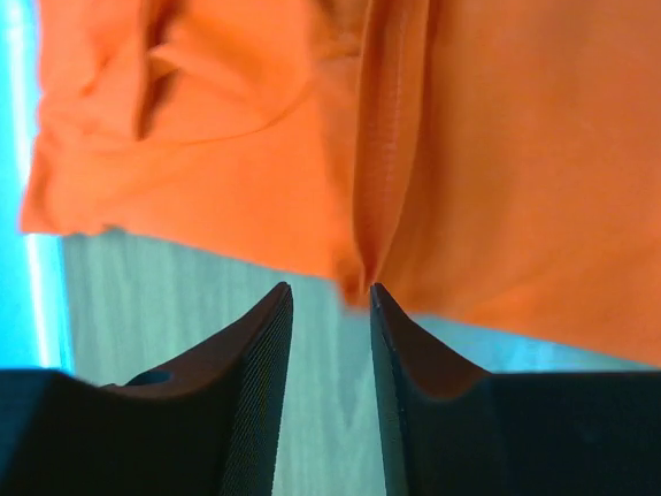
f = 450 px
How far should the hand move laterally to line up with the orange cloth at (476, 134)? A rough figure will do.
6 cm to the right.
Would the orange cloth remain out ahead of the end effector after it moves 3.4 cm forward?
Yes.
